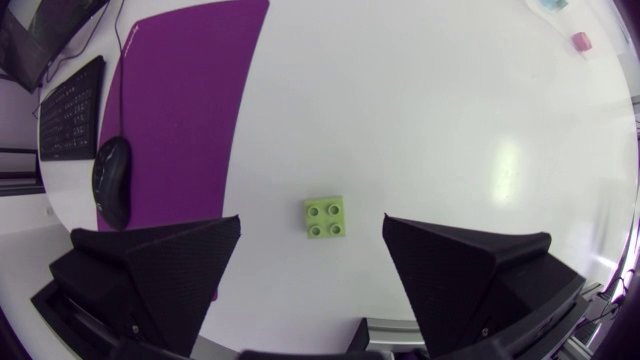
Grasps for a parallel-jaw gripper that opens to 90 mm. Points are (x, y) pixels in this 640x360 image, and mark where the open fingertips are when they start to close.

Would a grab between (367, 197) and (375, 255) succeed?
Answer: No

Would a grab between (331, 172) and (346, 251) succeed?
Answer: Yes

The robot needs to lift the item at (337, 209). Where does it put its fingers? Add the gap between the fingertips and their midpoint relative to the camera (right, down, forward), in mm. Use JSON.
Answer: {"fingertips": [[295, 216], [356, 213]], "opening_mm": 54, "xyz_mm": [13, 46, 193]}

